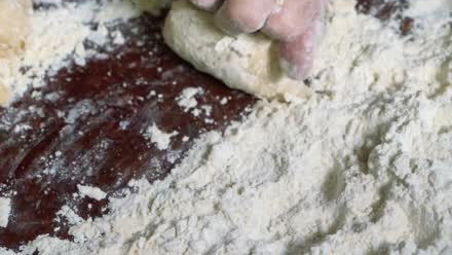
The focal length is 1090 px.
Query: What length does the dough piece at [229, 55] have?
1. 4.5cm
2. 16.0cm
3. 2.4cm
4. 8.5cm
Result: 4
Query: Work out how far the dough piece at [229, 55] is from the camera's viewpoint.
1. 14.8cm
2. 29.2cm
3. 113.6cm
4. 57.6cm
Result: 4
